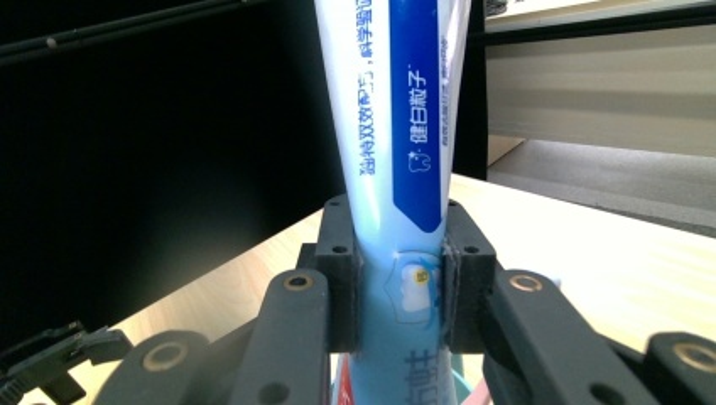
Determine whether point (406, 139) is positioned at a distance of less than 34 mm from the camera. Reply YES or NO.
NO

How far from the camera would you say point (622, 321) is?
Its depth is about 278 mm.

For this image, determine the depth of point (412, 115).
The camera is 78 mm from point (412, 115).

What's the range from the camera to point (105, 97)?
721 mm, roughly.

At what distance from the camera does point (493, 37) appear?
Somewhere near 1038 mm.

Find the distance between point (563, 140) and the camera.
It's 1347 mm away.

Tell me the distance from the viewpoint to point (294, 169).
About 1010 mm.

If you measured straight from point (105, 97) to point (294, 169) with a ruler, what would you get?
Just about 452 mm.

